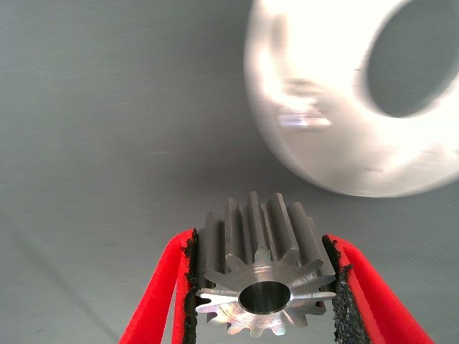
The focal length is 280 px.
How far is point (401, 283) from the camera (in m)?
0.19
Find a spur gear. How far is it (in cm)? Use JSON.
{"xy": [265, 270], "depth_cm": 7.7}
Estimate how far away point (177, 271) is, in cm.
8.0
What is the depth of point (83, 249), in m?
0.17
